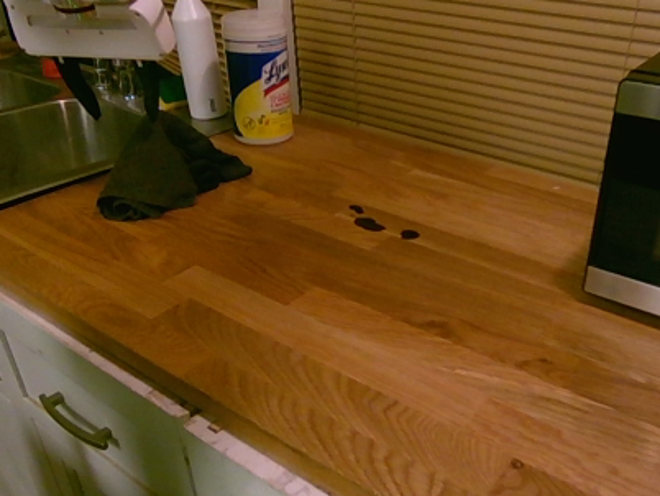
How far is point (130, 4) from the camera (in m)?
0.754
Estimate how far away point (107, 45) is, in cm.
80.5
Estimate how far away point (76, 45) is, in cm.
81.3
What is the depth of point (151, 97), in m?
0.863
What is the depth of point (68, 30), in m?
0.800
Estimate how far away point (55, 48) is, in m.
0.822
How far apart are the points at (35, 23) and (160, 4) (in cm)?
16.3
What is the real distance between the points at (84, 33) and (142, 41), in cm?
7.4
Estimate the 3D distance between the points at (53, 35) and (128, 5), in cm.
12.9
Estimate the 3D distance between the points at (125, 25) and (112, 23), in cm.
1.7
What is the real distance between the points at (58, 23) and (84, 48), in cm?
3.9
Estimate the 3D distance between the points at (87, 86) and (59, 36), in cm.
8.0
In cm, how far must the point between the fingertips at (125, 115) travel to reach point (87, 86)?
5.9
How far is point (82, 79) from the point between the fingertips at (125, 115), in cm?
6.8
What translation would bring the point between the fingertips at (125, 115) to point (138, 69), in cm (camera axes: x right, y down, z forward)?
4.4, -4.3, -6.8
